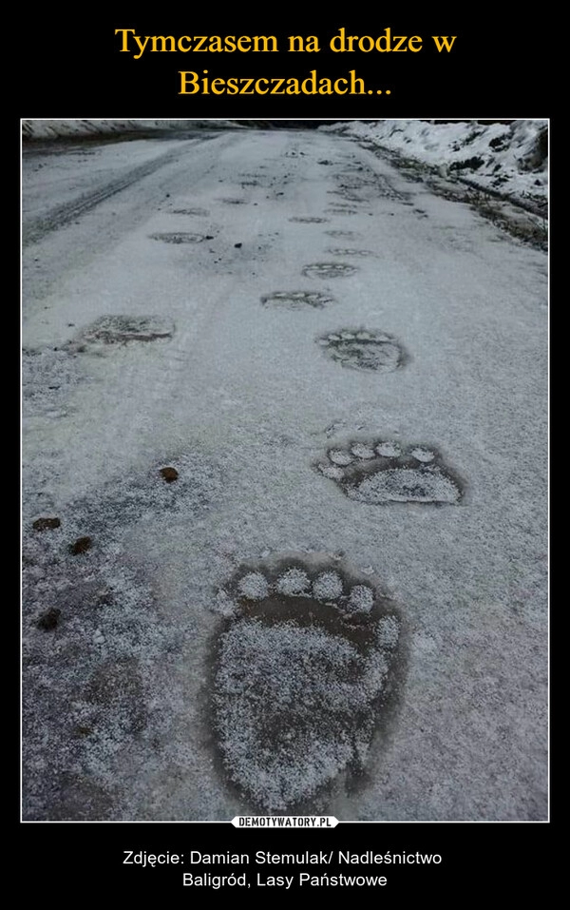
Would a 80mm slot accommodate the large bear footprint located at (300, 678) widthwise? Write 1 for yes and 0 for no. 0
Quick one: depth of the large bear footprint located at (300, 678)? 535mm.
